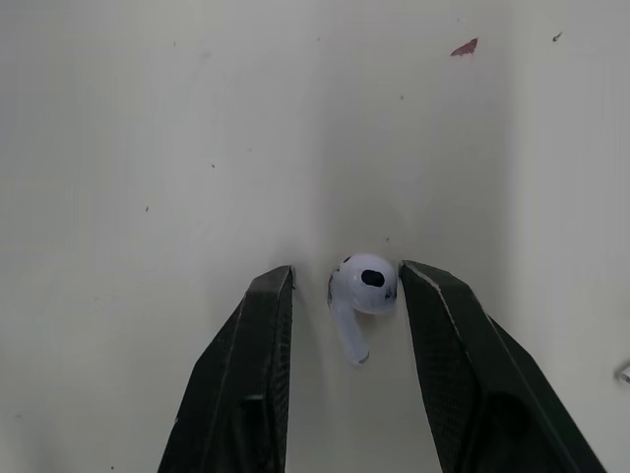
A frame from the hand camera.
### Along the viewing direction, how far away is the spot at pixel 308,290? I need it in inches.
4.1 in

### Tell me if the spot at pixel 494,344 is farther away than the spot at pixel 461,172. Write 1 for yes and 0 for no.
0

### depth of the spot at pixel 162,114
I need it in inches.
3.8 in

